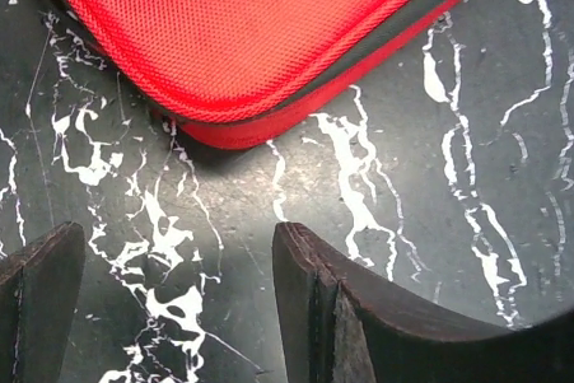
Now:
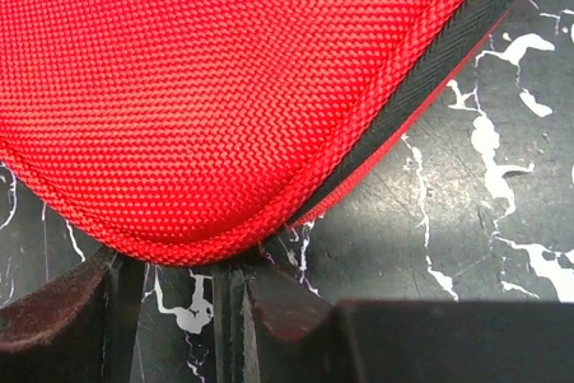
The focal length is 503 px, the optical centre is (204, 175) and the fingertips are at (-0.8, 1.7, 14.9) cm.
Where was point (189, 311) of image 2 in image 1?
[89, 169]
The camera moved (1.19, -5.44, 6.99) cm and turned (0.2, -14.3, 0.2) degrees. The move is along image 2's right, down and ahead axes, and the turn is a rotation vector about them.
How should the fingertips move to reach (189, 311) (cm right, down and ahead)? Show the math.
Same point in image 1: (89, 169)
Lens distortion: small
Corrected for the turn = (89, 169) rotated by (-0.2, 14.3, -0.2) degrees = (216, 171)
Shift in y = 171 − 311 = -140 px
Pixels from centre = 171 − 175 = -4 px
Depth = (focal length × move down − pixels from centre × move ahead) ÷ shift = (503 × (-5.44) − (-4) × 6.99) ÷ (-140) = (-2736.32 − (-27.96)) ÷ (-140) = -2708.36 ÷ (-140) = 19.3 cm
Right of the camera = (x − centre x) × depth ÷ focal length = (189 − 204) × 19.3 ÷ 503 = -0.6 cm
Down from the camera = (y − centre y) × depth ÷ focal length = (311 − 175) × 19.3 ÷ 503 = 5.2 cm
From the fingertips = (right, down, depth) − fingertips = (-0.6, 5.2, 19.3) − (-0.8, 1.7, 14.9) = (0.2, 3.5, 4.4) cm
Is that point where the fingertips would close? no
